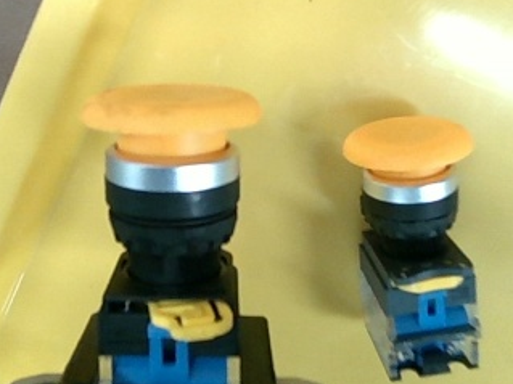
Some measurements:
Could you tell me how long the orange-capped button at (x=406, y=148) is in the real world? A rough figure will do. Approx. 0.04 meters.
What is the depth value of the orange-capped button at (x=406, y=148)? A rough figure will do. Approx. 0.19 meters.
